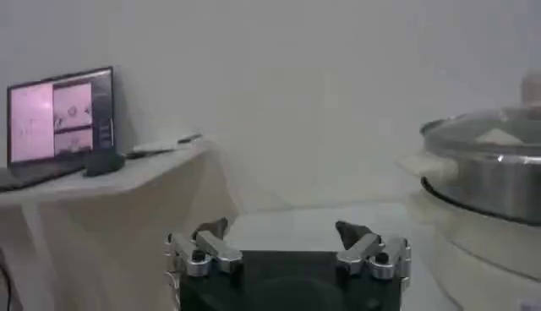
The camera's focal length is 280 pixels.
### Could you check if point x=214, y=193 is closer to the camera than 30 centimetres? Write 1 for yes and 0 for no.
0

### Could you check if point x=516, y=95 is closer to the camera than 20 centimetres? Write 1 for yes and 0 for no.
0

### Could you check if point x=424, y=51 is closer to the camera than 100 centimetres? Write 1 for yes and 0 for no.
1

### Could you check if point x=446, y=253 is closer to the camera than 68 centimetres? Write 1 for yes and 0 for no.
1

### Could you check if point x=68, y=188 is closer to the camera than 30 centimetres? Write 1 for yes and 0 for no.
0

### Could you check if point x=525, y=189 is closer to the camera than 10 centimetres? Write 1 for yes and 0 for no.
0

